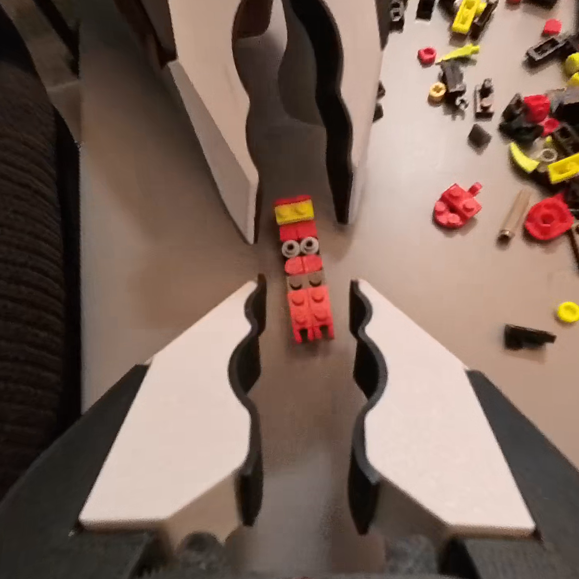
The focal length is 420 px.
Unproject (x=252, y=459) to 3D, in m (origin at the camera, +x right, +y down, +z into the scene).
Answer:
(-0.006, 0.030, 0.071)

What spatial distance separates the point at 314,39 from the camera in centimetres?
16.5

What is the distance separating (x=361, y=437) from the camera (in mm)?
75

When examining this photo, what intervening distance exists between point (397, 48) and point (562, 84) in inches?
3.19

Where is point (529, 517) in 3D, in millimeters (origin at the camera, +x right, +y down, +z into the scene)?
(37, 35, 60)

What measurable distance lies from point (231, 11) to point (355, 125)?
5.5cm

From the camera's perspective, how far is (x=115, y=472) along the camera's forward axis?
70 mm

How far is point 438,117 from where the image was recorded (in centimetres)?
20.3

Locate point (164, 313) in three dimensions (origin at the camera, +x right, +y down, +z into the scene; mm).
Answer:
(-53, 12, 185)

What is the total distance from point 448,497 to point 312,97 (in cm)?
16.8

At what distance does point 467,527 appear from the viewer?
0.193ft

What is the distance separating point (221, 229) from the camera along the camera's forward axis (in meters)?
0.196

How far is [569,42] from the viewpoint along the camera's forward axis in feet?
0.653

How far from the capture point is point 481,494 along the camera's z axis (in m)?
0.063

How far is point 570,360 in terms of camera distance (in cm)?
15.4
